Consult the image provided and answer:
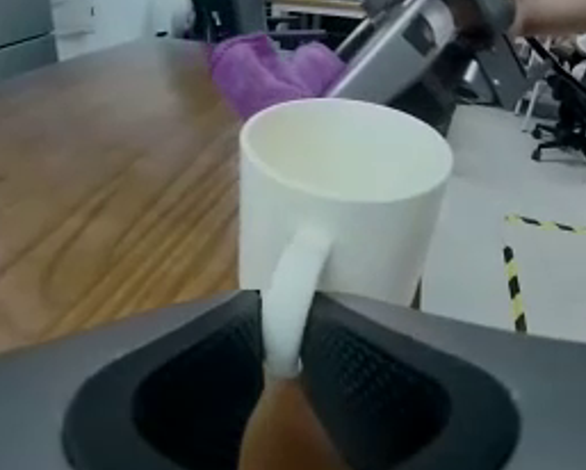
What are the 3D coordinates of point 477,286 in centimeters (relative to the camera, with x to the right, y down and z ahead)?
(67.3, 21.6, 124.1)

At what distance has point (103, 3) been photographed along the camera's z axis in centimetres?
152.3

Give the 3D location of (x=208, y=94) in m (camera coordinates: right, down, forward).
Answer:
(-0.111, -0.179, 0.411)

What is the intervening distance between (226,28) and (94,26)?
99.2 centimetres

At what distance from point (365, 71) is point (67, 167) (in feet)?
0.857

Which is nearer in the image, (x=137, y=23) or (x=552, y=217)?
(x=552, y=217)

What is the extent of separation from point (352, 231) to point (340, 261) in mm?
11

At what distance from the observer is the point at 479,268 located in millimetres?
1307

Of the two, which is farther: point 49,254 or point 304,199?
point 49,254

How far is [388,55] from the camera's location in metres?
0.164

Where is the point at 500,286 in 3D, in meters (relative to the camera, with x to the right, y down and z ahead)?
(0.769, 0.227, 1.240)

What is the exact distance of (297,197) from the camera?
0.371ft

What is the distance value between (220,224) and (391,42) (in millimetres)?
160

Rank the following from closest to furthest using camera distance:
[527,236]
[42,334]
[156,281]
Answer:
[42,334]
[156,281]
[527,236]

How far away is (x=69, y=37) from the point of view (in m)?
1.418

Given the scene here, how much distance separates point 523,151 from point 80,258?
2548 mm

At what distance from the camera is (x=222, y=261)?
211 mm

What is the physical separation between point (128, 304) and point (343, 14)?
1974 mm

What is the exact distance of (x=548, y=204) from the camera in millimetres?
1619

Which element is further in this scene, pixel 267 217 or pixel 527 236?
pixel 527 236

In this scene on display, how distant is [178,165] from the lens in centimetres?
28.5

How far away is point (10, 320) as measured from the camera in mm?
157

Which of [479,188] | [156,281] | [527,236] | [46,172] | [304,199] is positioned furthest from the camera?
[479,188]
